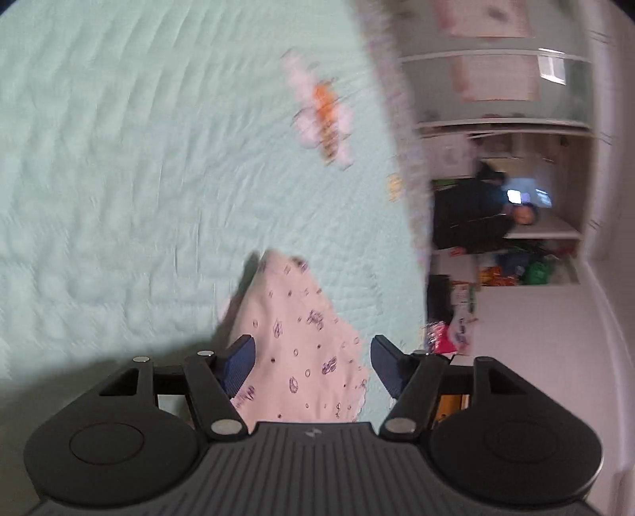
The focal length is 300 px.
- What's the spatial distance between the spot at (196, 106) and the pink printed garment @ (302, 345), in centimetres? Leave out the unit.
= 18.5
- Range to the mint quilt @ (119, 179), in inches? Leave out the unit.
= 4.6
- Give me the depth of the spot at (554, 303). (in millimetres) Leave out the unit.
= 1884
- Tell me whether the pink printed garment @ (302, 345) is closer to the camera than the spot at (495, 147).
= yes
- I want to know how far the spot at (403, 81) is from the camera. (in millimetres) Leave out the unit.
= 1069
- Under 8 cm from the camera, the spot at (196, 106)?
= no
